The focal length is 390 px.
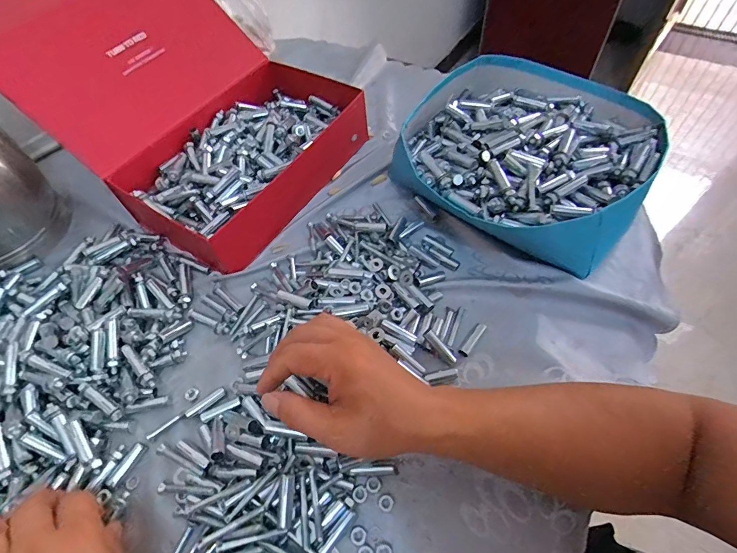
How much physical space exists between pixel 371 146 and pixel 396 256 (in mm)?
215

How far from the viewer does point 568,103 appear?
1.709 feet

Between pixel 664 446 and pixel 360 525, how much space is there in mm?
246

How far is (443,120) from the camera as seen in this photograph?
52.2 cm

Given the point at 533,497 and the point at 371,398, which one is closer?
the point at 371,398

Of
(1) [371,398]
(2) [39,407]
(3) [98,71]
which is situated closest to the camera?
(1) [371,398]

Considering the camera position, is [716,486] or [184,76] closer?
[716,486]

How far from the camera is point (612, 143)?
0.447 metres

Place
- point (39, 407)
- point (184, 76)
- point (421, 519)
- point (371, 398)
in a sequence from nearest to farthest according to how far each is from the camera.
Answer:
point (371, 398) < point (421, 519) < point (39, 407) < point (184, 76)

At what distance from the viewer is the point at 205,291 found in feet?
1.494

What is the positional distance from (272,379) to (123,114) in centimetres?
40.8

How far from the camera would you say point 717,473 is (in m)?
0.297

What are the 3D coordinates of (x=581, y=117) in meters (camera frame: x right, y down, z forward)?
(0.268, -0.200, 0.494)

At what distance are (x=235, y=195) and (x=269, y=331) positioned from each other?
171 mm

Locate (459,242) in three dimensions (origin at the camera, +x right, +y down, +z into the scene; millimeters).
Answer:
(111, -42, 480)

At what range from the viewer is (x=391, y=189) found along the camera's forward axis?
540 mm

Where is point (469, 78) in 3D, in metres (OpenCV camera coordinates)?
(0.143, -0.281, 0.559)

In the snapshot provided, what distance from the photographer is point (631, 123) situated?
0.474 meters

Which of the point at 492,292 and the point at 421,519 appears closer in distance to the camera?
the point at 421,519

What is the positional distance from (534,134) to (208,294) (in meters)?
0.421

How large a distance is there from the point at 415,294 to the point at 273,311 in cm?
15.9

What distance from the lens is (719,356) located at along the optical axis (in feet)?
3.709

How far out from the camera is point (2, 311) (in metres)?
0.438
